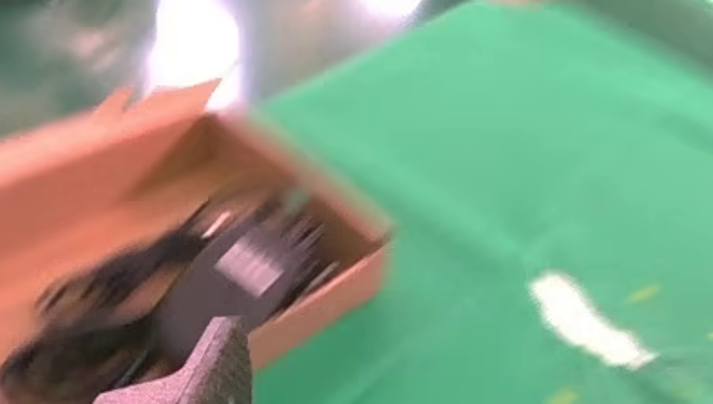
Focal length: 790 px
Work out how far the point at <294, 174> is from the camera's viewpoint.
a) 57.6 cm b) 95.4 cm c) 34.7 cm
a
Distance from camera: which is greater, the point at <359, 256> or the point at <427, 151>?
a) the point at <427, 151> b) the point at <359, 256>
a
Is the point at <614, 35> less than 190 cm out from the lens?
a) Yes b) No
a
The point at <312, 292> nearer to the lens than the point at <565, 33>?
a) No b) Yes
b
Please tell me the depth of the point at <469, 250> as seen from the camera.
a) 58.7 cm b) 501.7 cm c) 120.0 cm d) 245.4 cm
a
